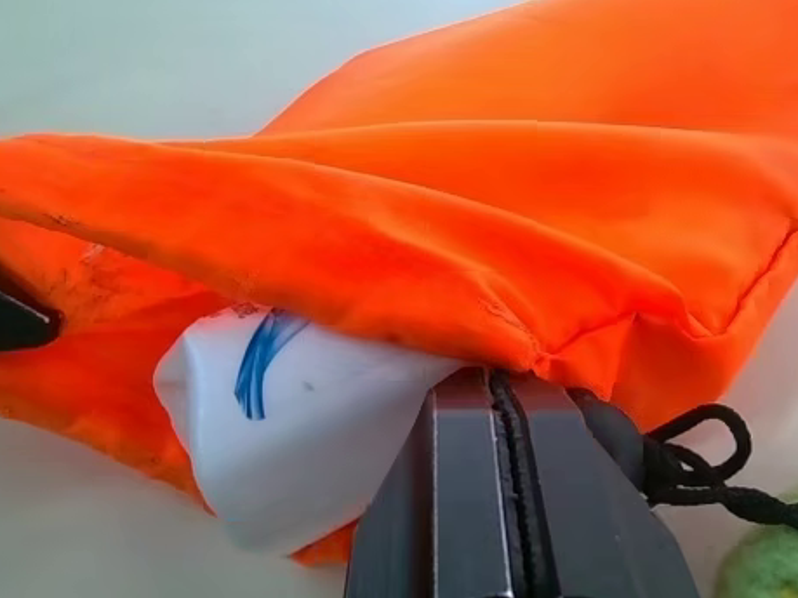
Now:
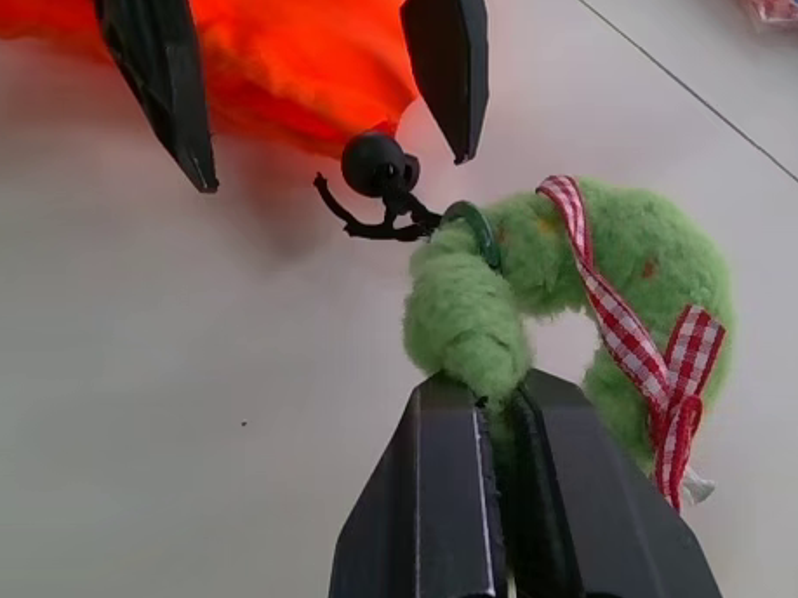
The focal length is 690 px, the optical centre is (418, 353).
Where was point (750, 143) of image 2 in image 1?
out of view
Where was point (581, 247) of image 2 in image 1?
moved
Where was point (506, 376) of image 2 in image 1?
moved
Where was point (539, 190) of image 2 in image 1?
moved
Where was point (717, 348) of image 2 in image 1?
out of view
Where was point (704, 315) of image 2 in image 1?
out of view
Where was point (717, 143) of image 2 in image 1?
out of view
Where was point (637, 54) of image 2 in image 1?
out of view
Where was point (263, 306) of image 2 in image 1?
out of view
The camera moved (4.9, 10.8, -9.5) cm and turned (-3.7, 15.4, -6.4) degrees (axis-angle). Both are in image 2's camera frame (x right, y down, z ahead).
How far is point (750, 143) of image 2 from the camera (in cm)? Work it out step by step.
In image 1: out of view, so can't triangulate
Depth ~ 27.6 cm
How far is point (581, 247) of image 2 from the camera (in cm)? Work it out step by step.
In image 1: it moved, so can't triangulate
Depth ~ 11.5 cm
